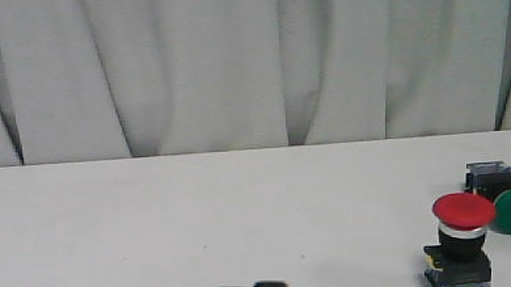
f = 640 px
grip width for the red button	0.037 metres.
